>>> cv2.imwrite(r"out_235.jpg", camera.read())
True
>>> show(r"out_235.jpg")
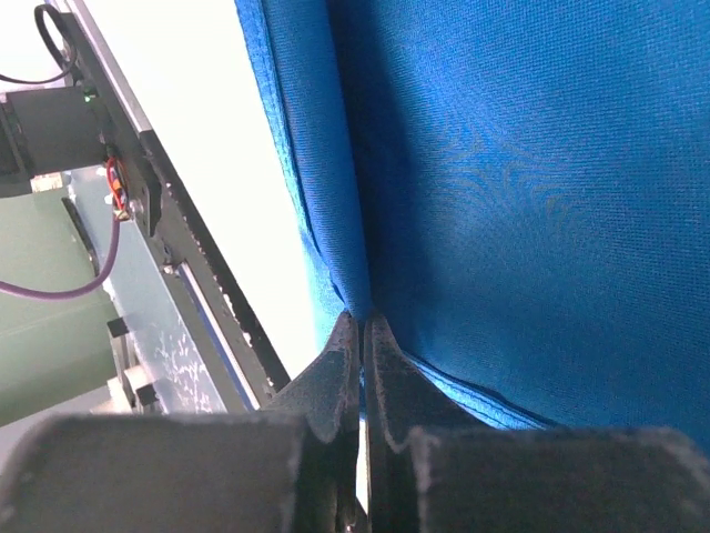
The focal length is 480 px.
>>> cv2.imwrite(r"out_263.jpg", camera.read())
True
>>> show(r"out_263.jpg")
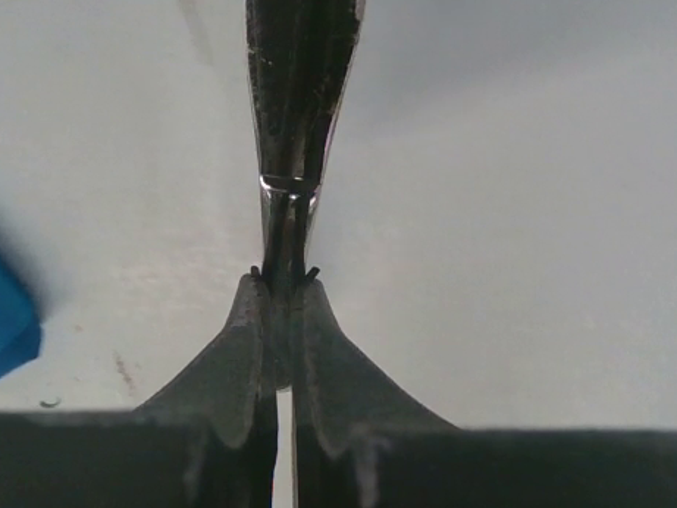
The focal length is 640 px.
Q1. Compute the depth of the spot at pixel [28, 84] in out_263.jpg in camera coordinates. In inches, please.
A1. 6.7

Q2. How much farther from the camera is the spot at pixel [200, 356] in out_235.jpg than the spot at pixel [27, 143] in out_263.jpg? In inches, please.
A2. 8.6

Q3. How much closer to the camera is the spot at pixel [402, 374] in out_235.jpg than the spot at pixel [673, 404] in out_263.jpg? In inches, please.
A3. 4.1

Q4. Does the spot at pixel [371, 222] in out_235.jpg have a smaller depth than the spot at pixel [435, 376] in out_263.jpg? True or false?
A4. true

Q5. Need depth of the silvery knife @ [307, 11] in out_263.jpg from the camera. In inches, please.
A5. 3.6

